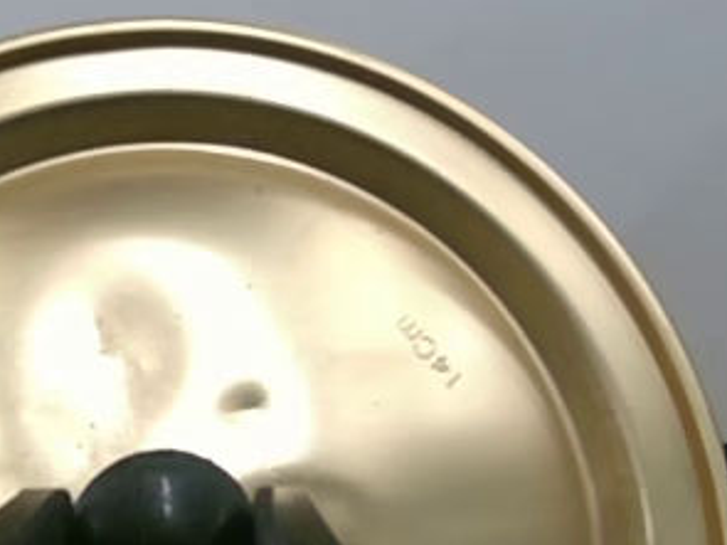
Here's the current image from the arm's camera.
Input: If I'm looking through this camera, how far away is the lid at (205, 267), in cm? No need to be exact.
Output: 15 cm.
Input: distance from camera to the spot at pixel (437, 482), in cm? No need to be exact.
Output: 15 cm.
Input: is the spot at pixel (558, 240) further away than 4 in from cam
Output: Yes.
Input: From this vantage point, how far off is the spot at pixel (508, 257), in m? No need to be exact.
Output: 0.16 m.
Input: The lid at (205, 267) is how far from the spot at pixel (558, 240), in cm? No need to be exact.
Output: 6 cm.
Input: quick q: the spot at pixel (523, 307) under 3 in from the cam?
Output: No.
